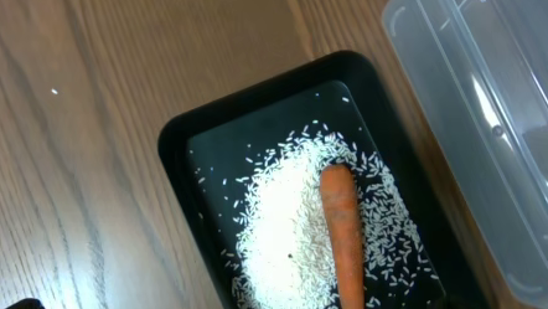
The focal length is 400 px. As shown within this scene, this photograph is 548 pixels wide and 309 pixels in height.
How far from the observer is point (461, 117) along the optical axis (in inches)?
12.88

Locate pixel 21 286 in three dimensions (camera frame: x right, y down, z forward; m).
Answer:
(-0.208, 0.108, 0.307)

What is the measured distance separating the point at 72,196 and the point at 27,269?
0.070 meters

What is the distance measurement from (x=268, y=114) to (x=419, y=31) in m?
0.138

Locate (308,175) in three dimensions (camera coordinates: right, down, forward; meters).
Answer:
(0.029, 0.019, 0.354)

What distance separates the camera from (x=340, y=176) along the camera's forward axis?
333 millimetres

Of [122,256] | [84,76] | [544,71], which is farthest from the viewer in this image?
[544,71]

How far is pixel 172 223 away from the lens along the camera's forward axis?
33.3 cm

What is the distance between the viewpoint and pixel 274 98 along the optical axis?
36.1 centimetres

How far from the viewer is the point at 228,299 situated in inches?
12.64

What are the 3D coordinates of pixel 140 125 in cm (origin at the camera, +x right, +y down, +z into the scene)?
(-11.7, -2.5, 34.5)

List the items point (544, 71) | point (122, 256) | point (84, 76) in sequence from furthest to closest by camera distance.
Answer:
1. point (544, 71)
2. point (84, 76)
3. point (122, 256)

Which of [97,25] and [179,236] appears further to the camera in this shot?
[97,25]

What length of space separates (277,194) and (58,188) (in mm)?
187

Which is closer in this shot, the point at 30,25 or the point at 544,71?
the point at 30,25

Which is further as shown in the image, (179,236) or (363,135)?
(363,135)

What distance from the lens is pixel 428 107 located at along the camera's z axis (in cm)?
36.9

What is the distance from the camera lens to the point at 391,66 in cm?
38.7

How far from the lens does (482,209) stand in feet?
1.144

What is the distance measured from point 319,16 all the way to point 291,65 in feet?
0.180

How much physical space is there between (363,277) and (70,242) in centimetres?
25.0

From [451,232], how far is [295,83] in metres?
0.185

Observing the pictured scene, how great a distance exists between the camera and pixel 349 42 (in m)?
0.386
